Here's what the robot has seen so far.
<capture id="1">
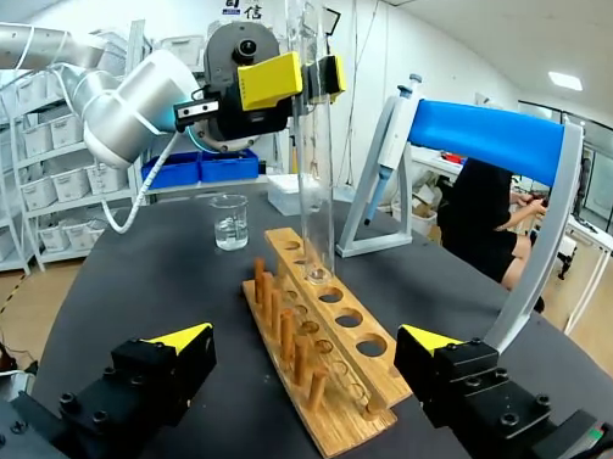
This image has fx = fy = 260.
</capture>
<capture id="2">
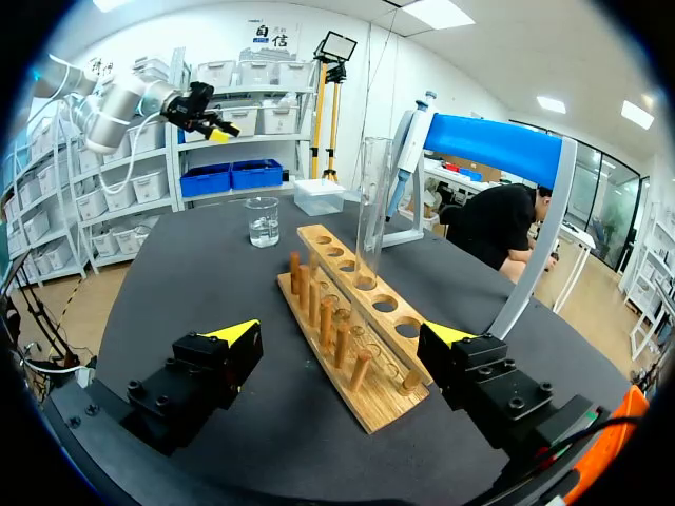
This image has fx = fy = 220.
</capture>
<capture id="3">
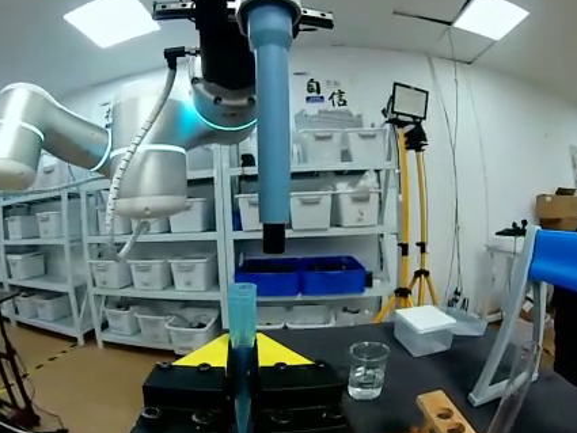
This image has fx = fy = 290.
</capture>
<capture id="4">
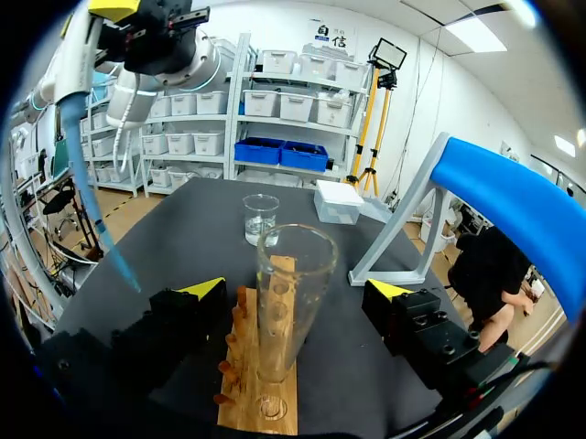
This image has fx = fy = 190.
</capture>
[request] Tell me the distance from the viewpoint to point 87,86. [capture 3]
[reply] 2385 millimeters
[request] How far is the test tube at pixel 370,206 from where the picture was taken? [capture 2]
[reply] 157 millimeters
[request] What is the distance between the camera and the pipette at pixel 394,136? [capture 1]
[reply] 311 millimeters
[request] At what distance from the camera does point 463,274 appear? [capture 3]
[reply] 2355 millimeters
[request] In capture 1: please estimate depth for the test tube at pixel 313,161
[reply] 137 millimeters
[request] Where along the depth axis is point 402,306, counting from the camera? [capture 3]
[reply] 1717 millimeters
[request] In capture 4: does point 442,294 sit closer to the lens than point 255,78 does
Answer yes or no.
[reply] yes
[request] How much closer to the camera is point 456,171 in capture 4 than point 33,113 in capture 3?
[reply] 142 millimeters
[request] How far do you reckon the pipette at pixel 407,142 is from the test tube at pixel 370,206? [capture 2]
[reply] 207 millimeters
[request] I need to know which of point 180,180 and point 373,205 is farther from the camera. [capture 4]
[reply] point 180,180
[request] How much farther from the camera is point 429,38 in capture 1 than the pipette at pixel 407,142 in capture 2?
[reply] 2129 millimeters
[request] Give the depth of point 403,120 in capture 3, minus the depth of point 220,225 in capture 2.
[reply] 1178 millimeters
